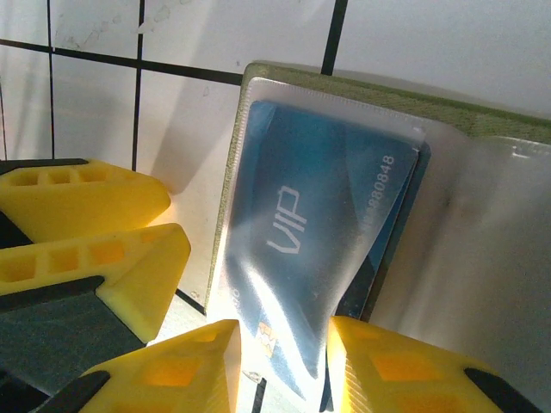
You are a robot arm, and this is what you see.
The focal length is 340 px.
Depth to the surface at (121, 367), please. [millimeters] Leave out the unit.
65

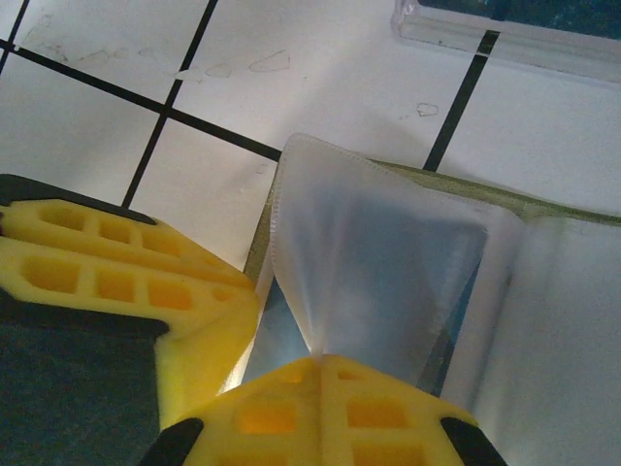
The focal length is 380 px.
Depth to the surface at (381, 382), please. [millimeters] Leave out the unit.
75

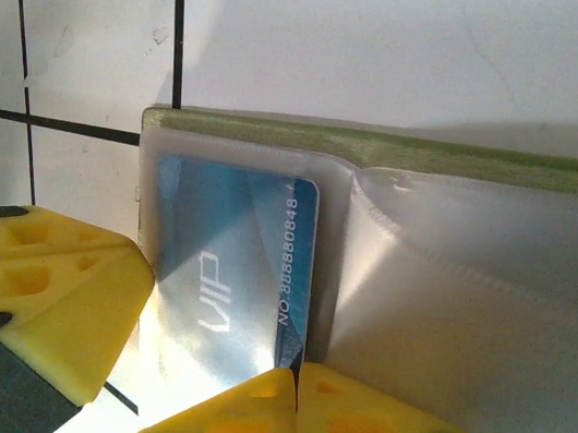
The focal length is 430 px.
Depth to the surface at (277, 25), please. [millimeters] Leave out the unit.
96

